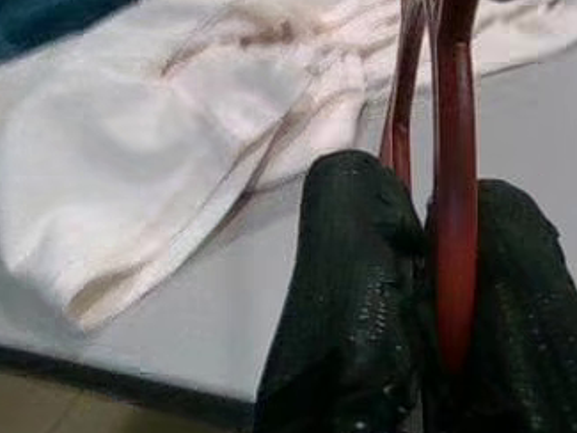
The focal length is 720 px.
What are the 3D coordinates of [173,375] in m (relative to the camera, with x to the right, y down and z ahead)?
(-0.035, 0.049, 0.236)

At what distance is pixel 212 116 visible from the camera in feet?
0.942

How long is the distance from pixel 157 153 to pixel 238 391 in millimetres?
102

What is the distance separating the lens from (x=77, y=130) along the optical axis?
28.5cm

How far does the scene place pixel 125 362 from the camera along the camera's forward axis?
24.4 cm

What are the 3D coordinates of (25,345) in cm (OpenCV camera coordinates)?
(-8.8, 4.3, 26.1)

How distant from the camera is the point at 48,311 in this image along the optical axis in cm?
27.1

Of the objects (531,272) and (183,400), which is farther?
(183,400)

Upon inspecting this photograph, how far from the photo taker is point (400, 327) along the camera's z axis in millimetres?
63

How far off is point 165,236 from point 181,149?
36mm

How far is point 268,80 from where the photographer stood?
291 millimetres

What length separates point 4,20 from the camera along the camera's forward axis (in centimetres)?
48.4

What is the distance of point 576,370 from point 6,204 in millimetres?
250

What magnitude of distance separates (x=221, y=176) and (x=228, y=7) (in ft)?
0.289

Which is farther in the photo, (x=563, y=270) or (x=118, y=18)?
(x=118, y=18)

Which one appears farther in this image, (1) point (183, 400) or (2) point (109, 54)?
(2) point (109, 54)

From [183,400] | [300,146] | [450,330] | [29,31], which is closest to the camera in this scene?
[450,330]

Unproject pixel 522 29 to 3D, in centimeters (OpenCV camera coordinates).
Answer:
(12.6, -10.1, 37.1)

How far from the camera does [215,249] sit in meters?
0.278

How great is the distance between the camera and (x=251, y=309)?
0.250 m

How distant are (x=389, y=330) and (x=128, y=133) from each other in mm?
237

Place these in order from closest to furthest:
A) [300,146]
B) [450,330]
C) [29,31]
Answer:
[450,330] → [300,146] → [29,31]

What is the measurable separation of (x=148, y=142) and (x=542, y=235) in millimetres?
226
